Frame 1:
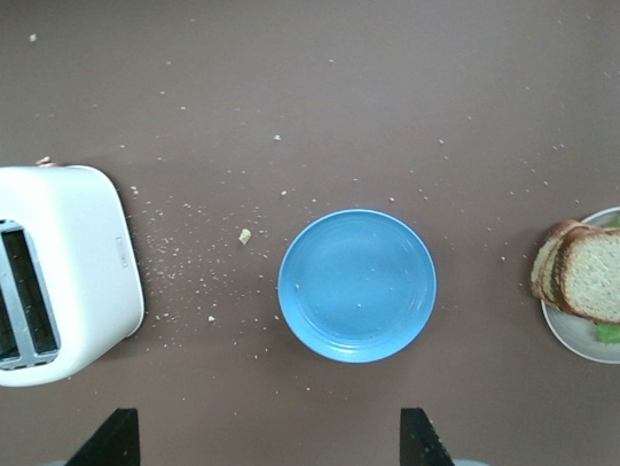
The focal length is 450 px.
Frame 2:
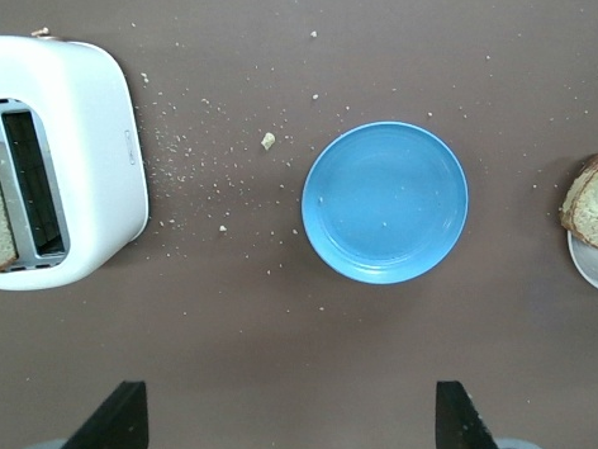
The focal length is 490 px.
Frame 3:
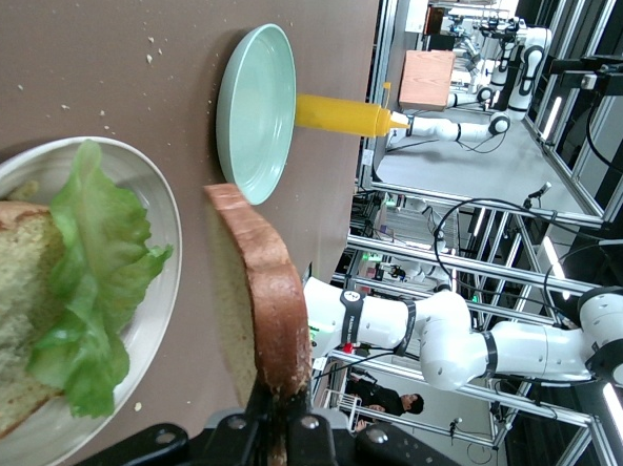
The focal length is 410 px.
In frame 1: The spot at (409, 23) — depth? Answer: About 540 mm
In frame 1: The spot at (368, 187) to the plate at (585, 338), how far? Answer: About 339 mm
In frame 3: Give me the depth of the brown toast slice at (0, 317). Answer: About 174 mm
